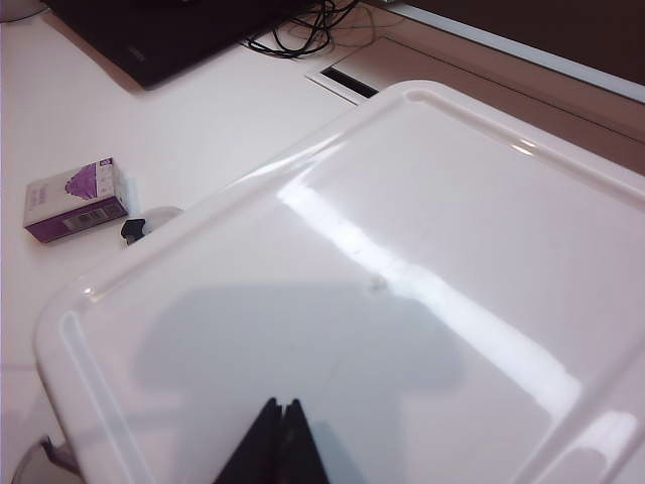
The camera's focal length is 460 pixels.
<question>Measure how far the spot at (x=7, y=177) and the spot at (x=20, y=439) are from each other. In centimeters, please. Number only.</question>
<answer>28.0</answer>
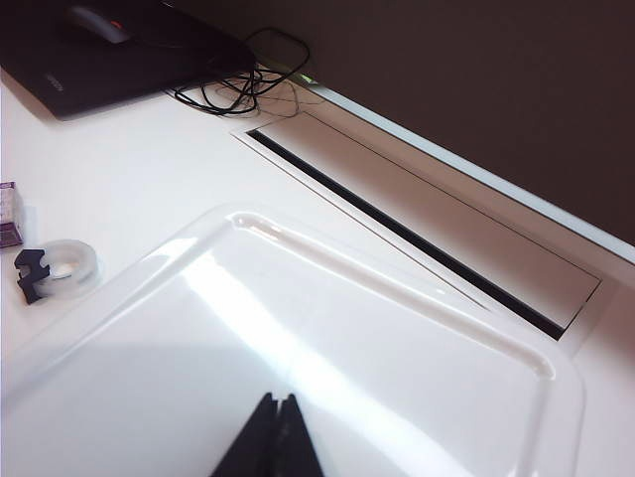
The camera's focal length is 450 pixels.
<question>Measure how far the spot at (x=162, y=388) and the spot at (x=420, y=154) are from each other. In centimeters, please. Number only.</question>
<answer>36.6</answer>
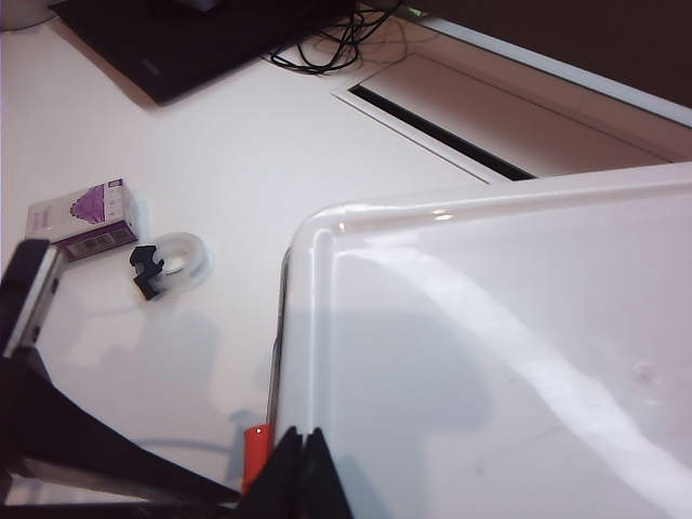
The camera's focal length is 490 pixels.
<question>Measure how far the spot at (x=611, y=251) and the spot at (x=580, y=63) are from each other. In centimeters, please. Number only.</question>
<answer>33.7</answer>
